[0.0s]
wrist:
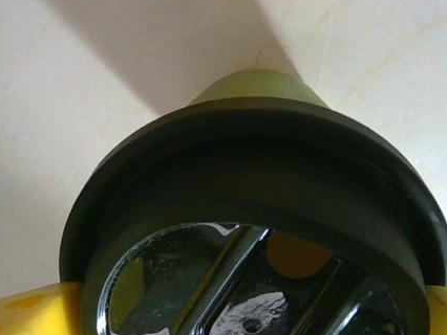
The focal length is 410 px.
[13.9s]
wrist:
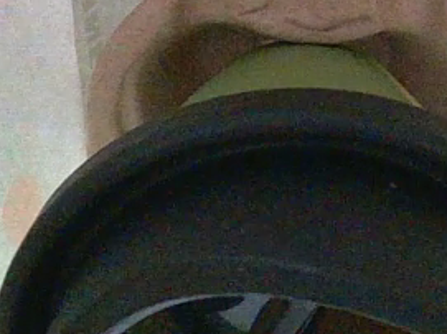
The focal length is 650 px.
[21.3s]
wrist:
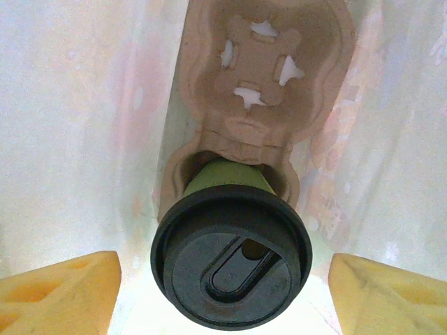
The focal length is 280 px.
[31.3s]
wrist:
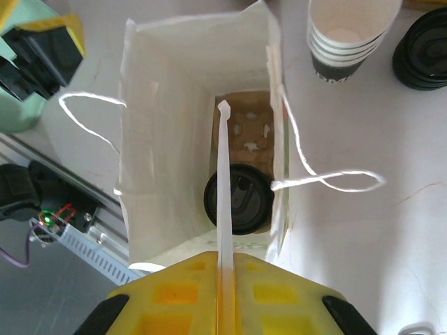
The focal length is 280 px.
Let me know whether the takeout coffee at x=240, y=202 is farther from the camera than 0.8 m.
Nope
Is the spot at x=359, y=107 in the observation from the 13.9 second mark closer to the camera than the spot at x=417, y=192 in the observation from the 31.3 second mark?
Yep
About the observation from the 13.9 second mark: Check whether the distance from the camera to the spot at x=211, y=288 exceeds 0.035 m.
Yep
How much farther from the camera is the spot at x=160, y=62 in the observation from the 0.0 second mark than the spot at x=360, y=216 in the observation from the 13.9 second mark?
0.107 m
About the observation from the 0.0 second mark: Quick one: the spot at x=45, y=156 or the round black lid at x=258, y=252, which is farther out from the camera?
The spot at x=45, y=156
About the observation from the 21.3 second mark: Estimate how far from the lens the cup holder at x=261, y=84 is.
About 0.217 m
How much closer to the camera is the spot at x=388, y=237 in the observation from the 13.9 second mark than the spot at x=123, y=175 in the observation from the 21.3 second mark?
0.181 m
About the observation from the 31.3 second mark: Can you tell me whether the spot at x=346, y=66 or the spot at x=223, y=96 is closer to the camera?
The spot at x=346, y=66
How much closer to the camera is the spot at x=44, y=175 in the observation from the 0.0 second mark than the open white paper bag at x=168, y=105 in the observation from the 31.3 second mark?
0.086 m
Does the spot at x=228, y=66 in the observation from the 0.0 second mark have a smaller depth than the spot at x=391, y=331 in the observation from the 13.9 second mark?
Nope
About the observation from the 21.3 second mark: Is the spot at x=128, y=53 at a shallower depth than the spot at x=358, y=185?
Yep
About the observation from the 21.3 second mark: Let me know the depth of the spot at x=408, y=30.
About 0.210 m
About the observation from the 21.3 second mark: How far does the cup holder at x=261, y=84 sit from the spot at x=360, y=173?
About 0.123 m
